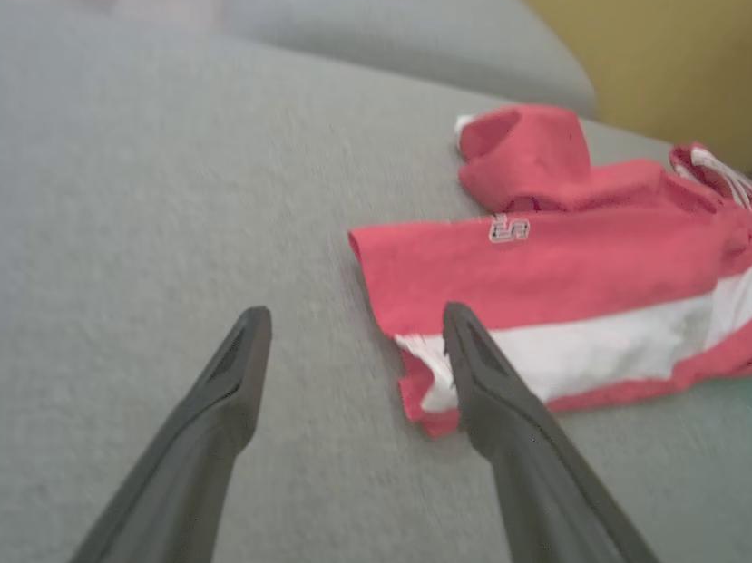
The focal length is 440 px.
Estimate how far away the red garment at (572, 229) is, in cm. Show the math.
Real span ≈ 17.4 cm
Edges: (544, 107), (612, 402)
Span in pixels = √((612 - 544)² + (402 - 107)²) = 303 px
Depth = focal length × real span / span in pixels = 440 × 17.4 / 303 = 25.3 cm
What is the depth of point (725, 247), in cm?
27.6
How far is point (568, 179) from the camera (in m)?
0.266
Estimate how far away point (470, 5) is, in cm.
68.1
